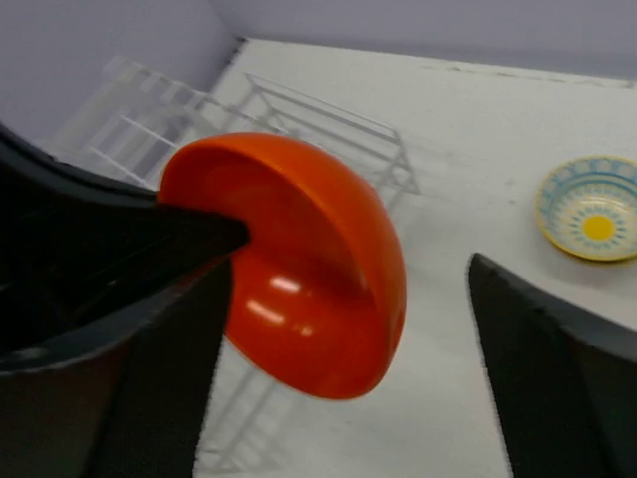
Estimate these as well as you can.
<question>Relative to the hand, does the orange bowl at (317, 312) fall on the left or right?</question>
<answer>Left.</answer>
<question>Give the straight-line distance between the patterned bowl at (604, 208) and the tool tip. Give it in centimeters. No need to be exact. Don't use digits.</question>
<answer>Forty-four centimetres.</answer>
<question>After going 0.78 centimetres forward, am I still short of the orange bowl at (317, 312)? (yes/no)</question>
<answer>Yes.</answer>
